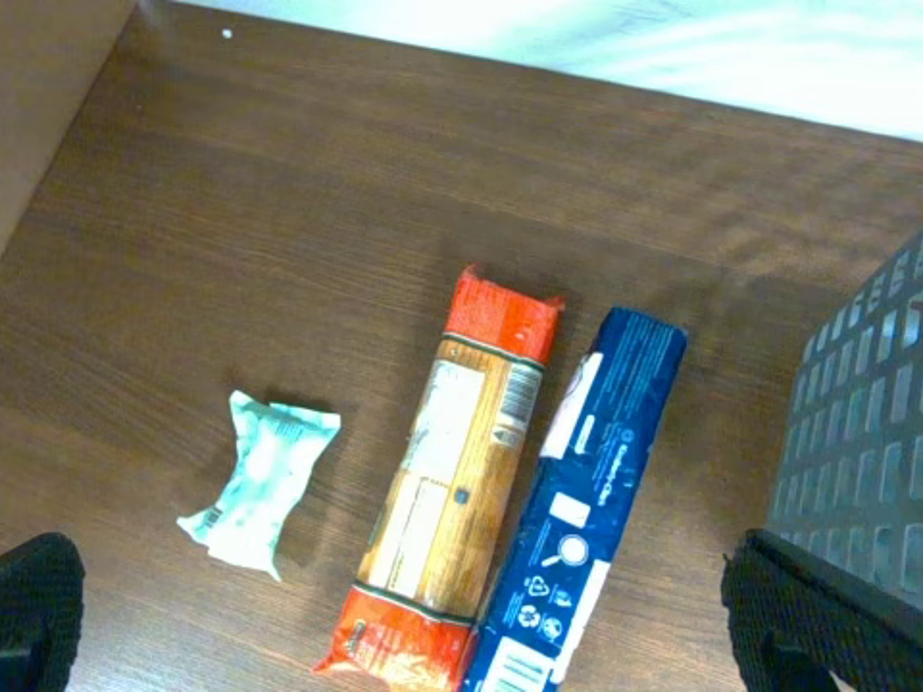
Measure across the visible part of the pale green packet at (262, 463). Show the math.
Real span: about 11.6 cm
Endpoints: (223, 562), (287, 405)
Span in pixels = sqrt((287 - 223)^2 + (562 - 405)^2) = 170 px
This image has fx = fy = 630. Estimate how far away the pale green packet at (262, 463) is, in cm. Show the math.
Distance from the camera = focal length * real span / span in pixels = 630 * 11.6 / 170 = 43.0 cm
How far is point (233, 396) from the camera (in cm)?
46.9
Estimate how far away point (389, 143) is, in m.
0.549
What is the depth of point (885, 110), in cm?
48.4
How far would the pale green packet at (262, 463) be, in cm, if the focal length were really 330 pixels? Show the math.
Distance from the camera = focal length * real span / span in pixels = 330 * 11.6 / 170 = 22.5 cm
